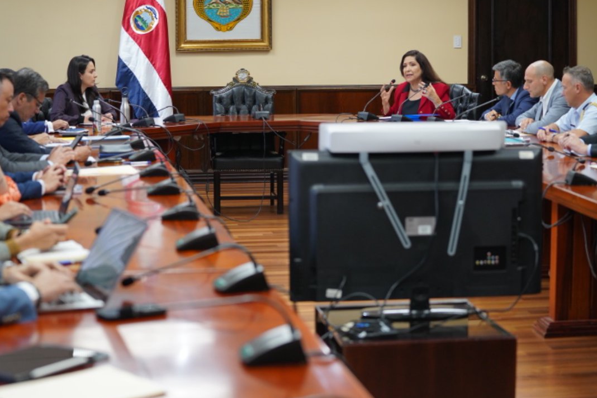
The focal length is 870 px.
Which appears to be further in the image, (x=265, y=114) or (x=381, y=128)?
(x=265, y=114)

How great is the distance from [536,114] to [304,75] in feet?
9.25

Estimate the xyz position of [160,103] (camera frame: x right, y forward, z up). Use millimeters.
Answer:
(-1135, 7118, 790)

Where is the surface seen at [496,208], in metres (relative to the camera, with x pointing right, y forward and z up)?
(0.47, 2.08, -0.02)

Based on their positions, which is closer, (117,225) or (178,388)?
(178,388)

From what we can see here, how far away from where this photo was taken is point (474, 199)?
2065 millimetres

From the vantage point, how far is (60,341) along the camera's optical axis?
1.50 metres

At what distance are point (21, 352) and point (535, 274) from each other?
4.10 ft

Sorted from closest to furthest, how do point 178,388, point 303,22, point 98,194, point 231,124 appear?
point 178,388
point 98,194
point 231,124
point 303,22

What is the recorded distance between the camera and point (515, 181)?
2.08 metres

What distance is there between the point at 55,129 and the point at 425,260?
405 cm

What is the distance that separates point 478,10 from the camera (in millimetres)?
7873

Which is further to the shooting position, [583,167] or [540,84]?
[540,84]

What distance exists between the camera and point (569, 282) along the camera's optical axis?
3473mm

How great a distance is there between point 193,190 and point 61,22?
201 inches

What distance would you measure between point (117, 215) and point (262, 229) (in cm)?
365

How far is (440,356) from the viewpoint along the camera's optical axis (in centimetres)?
216

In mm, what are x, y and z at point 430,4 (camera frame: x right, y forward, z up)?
(1211, 7927, 1784)

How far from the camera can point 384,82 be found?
795cm

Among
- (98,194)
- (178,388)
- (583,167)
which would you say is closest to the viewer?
(178,388)

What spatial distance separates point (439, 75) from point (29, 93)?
457 centimetres

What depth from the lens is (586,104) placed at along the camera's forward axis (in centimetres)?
479

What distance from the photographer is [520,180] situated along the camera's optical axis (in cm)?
209
